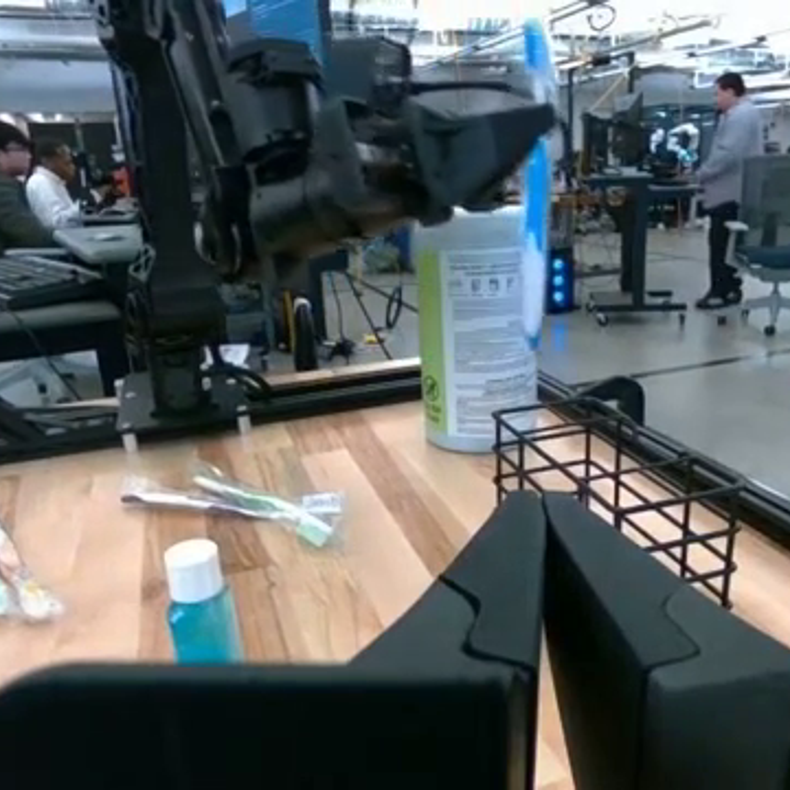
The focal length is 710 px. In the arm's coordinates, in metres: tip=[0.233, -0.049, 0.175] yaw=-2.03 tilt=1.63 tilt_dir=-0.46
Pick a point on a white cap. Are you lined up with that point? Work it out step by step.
White cap: at (200, 573)
Going straight down, the gripper lands: below the image
Offset right in the image ≈ -0.125 m
Offset up in the image ≈ 0.154 m
Image right, in the arm's axes = (cos(yaw), sin(yaw)) = (cos(-2.03), sin(-2.03)) = (-0.443, -0.896)
Image up, in the arm's axes = (-sin(yaw), cos(yaw)) = (0.896, -0.443)
Move = offset right × image right + offset up × image up = -0.125 × (-0.443, -0.896) + 0.154 × (0.896, -0.443) = (0.193, 0.044) m
Target = tip + move = (0.233, -0.049) + (0.193, 0.044) = (0.426, -0.005) m
Distance to move = √(0.193² + 0.044²) = 0.198 m
Lined up (within 0.02 m)? 0.198 ≥ 0.02, so no
